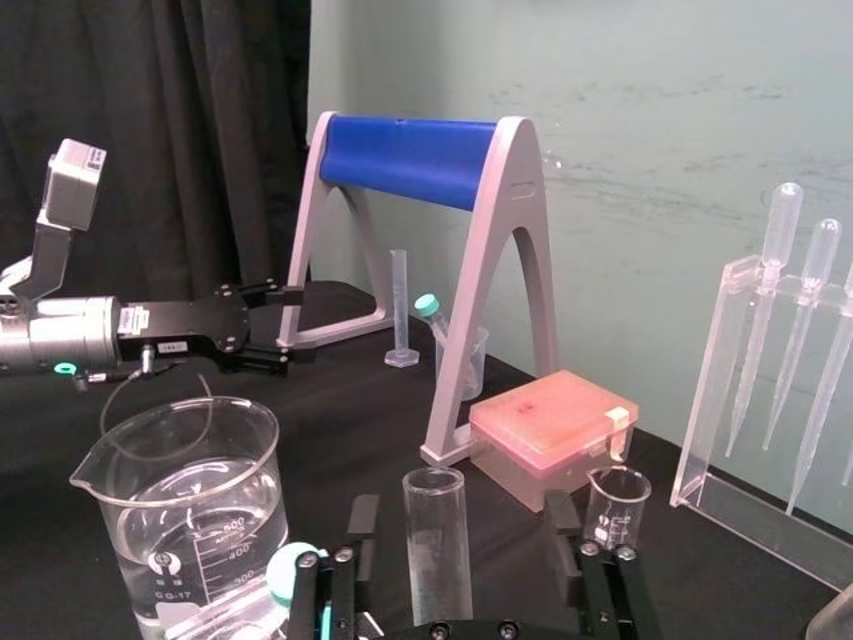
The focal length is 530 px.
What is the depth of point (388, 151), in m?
0.50
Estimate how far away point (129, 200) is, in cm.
108.8
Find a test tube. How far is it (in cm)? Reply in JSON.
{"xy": [401, 356], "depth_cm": 62.6}
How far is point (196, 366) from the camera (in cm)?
61.5
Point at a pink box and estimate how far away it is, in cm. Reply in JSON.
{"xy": [540, 434], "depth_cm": 39.4}
